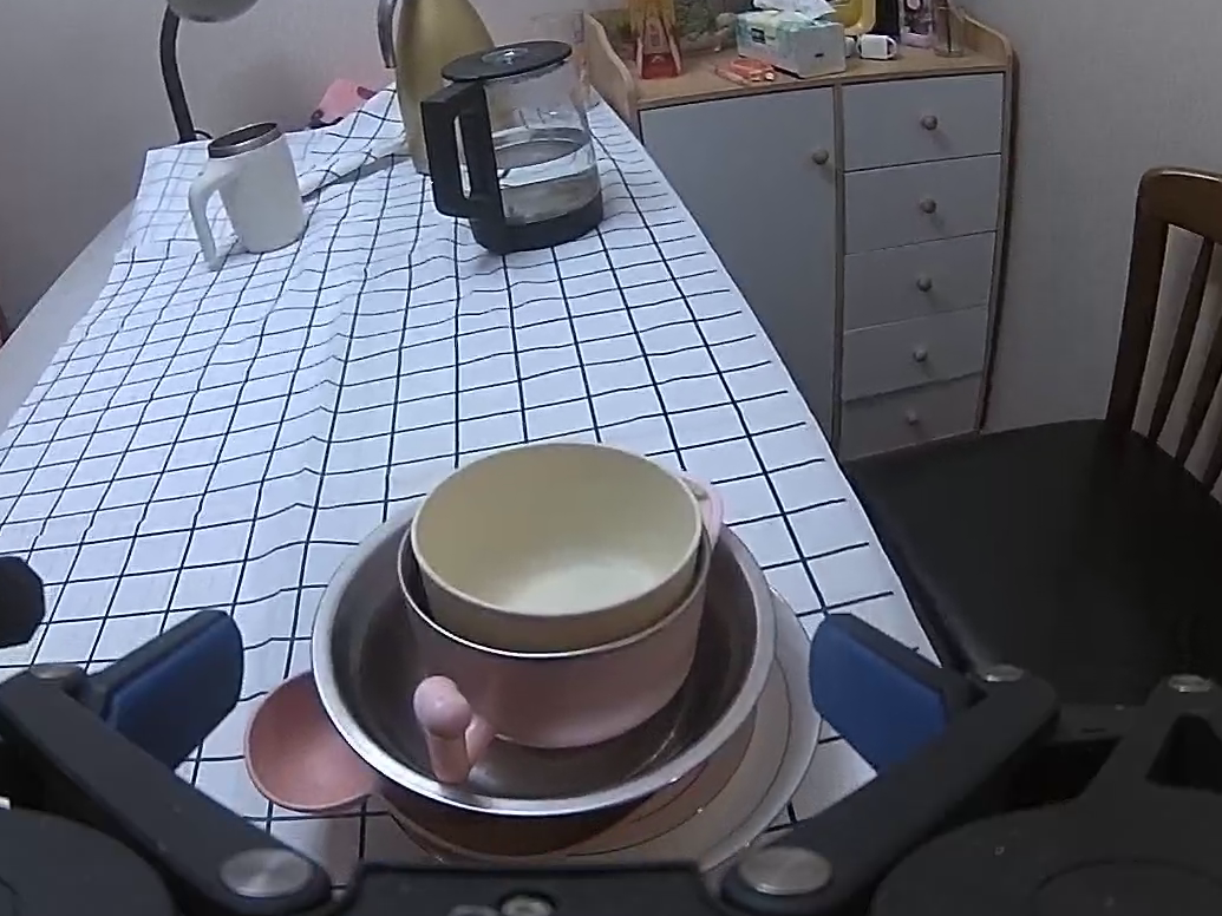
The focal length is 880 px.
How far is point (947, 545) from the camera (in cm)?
84.0
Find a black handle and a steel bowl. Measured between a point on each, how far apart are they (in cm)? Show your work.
Black handle: pixel (452, 109), depth ≈ 73.2 cm
Steel bowl: pixel (367, 668), depth ≈ 35.3 cm
Difference across the image ≈ 37.0 cm
Depth difference = 73.2 − 35.3 = 37.9 cm
Straight-line distance = √(difference across the image² + depth difference²) = √(37.0² + 37.9²) = 53.0 cm
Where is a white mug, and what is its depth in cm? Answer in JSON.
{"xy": [249, 162], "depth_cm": 90.2}
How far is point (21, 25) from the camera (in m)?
1.244
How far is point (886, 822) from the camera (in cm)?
6.2
